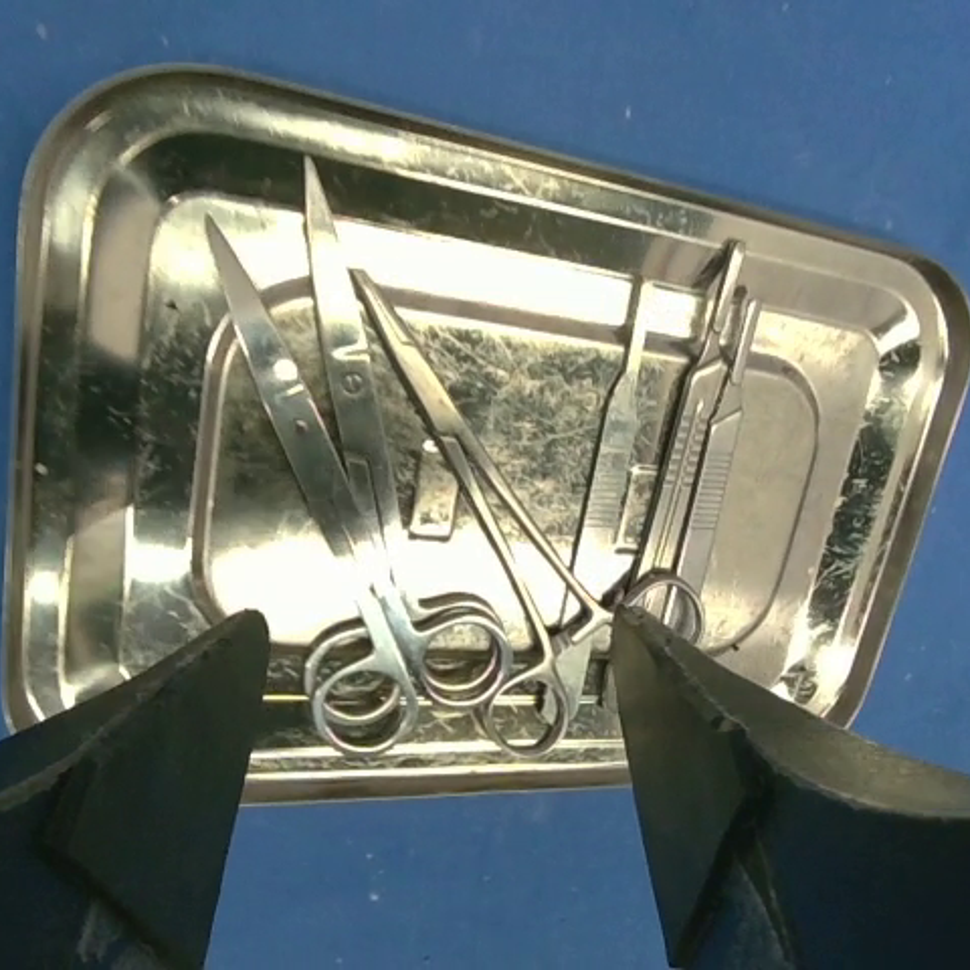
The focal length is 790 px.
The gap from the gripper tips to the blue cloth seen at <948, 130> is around 197 millimetres.
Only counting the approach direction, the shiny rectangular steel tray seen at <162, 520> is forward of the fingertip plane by 35 millimetres.
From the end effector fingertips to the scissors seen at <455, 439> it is 61 millimetres.
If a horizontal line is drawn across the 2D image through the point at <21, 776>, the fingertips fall above it.
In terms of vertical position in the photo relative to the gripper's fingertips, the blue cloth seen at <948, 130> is further up.
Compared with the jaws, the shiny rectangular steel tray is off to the left.
